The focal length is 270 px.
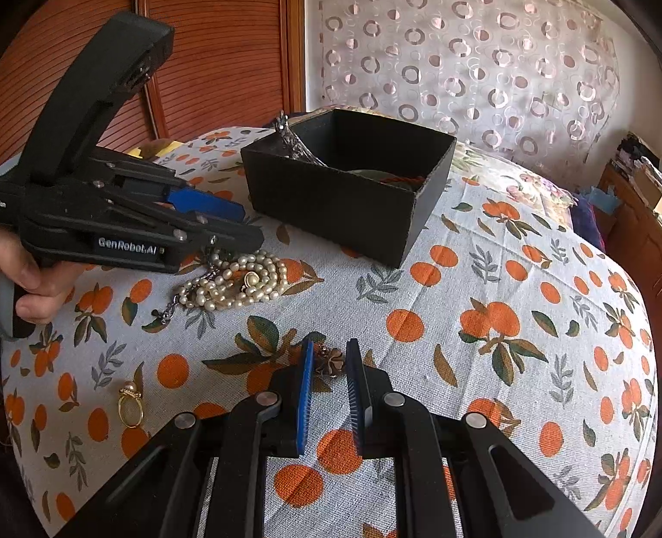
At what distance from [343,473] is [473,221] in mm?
210

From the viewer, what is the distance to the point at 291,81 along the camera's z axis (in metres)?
1.091

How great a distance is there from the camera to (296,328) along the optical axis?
138 mm

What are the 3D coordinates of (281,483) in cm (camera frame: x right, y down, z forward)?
(-2.1, 9.1, 8.4)

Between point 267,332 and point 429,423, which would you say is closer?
point 429,423

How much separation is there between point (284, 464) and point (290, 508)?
2.2 cm

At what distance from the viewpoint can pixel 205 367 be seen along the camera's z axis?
0.121 meters

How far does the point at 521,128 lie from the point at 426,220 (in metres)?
1.939

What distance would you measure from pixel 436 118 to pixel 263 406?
210.8 centimetres

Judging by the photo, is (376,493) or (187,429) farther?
(376,493)

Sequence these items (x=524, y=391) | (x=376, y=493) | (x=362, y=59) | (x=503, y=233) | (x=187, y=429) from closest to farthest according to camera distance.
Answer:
(x=187, y=429)
(x=376, y=493)
(x=524, y=391)
(x=503, y=233)
(x=362, y=59)

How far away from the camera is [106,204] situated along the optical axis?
82mm

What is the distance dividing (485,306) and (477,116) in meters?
1.964

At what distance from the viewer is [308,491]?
3.24 inches

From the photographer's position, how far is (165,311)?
5.58 inches

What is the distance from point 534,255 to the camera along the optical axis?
0.179m

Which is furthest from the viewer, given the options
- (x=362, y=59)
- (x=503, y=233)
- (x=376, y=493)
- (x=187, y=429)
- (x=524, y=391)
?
(x=362, y=59)

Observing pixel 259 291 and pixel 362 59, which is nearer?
pixel 259 291

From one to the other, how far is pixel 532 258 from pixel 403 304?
0.134 metres

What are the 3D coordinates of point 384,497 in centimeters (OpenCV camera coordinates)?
(2.3, 9.5, 8.0)

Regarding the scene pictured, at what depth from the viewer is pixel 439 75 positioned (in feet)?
4.568

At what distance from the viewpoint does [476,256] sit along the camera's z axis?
17.6cm

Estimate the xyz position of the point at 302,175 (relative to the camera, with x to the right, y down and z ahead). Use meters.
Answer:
(-0.017, -0.057, 0.155)
